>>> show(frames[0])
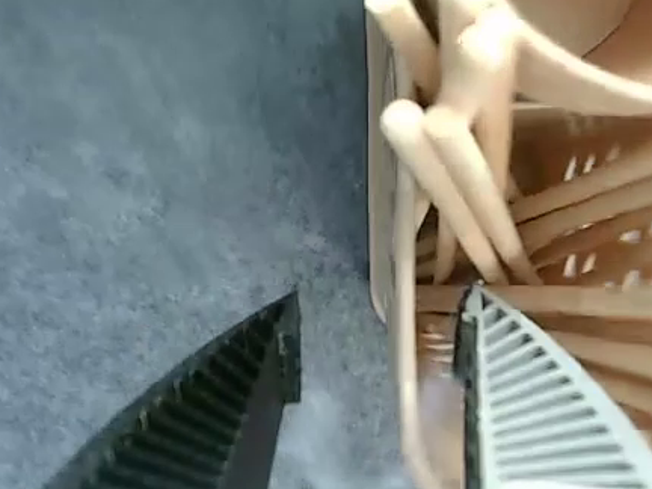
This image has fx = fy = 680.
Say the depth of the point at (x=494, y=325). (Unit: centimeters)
11.6
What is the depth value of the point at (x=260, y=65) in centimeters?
26.3
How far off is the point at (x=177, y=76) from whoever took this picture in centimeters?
26.5
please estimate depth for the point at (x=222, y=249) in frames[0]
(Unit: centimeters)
27.0
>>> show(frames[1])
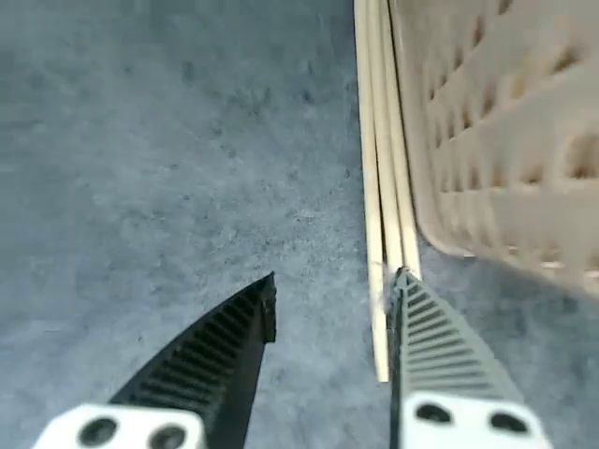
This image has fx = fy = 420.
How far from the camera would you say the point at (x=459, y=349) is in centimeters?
9.1
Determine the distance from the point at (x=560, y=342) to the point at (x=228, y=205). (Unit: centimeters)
14.1
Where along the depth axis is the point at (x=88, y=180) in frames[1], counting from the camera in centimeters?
18.1
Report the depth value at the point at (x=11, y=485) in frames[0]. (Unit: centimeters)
27.8
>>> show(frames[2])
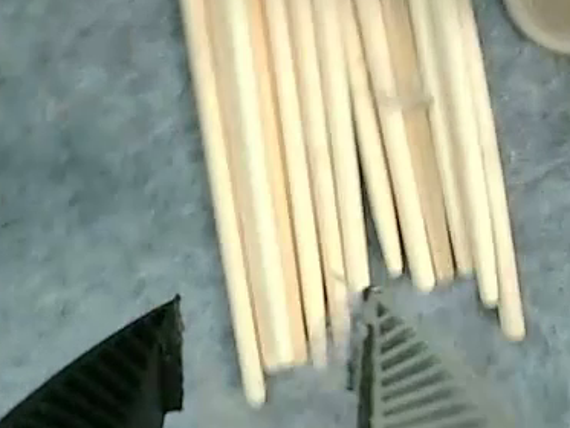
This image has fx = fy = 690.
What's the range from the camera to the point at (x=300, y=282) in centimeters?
18.0
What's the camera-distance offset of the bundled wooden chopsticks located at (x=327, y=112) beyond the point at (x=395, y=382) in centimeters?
5.8
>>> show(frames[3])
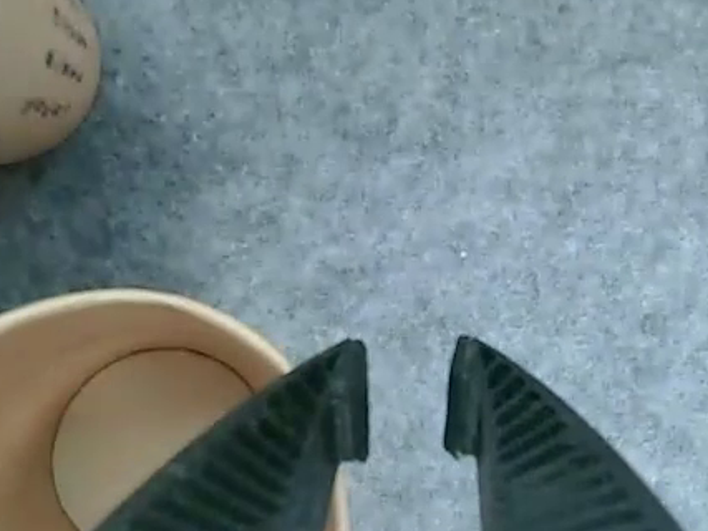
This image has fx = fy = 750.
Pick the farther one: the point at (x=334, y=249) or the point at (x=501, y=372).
point at (x=334, y=249)
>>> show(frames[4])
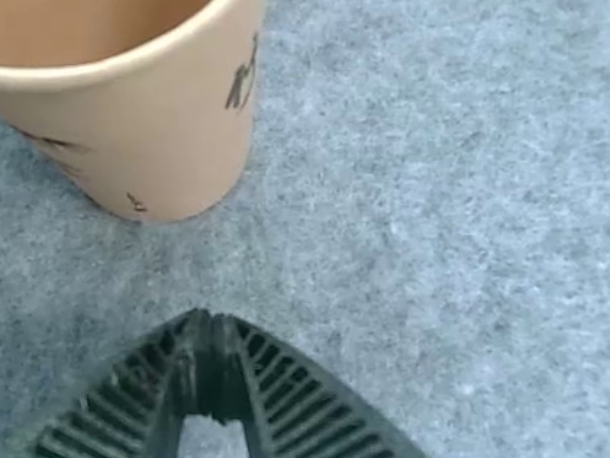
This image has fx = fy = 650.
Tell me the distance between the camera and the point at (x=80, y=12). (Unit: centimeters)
16.0
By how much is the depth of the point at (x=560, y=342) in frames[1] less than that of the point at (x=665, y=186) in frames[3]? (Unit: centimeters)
2.7
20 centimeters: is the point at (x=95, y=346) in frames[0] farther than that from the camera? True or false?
True
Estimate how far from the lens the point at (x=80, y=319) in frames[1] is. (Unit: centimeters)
18.2
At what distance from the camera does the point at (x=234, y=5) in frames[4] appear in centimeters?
10.2
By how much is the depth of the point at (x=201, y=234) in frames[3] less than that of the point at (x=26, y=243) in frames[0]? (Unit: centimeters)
7.7
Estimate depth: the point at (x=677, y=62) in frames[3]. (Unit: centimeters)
18.6
